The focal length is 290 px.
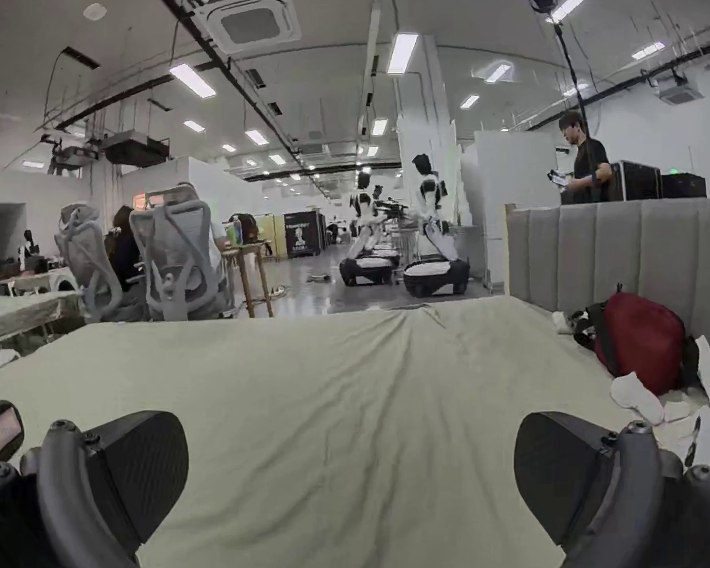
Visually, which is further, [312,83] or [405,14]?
[312,83]

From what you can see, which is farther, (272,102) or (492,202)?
(272,102)

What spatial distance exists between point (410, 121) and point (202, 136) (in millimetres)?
5239

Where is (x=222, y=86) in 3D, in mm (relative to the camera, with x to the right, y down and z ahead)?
(-2810, -4147, 4893)

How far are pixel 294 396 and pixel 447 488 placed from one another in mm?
344

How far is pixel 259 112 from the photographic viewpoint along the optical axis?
5419 mm

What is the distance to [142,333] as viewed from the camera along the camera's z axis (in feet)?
3.101

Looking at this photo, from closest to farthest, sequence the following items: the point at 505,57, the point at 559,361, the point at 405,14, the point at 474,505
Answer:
the point at 474,505 < the point at 559,361 < the point at 405,14 < the point at 505,57

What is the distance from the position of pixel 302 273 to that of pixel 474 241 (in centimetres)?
306.0

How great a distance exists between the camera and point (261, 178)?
279.31 inches

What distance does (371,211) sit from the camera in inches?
147.68

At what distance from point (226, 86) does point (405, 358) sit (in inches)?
262.94

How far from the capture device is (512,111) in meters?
5.779

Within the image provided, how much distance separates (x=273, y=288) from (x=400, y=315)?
3200mm

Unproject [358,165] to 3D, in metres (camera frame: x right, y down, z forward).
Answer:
(0.100, -2.984, 7.004)

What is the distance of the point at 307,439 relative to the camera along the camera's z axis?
0.423 meters

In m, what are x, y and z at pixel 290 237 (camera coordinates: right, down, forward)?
(-1.612, -1.148, 7.129)

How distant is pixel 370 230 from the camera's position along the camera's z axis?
3906 mm

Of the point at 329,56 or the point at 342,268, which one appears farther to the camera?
the point at 329,56

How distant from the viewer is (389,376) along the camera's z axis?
0.611 meters

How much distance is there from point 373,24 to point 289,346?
16.660 ft

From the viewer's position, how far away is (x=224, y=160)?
686.5cm

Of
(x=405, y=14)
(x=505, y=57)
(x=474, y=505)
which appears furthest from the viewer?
(x=505, y=57)
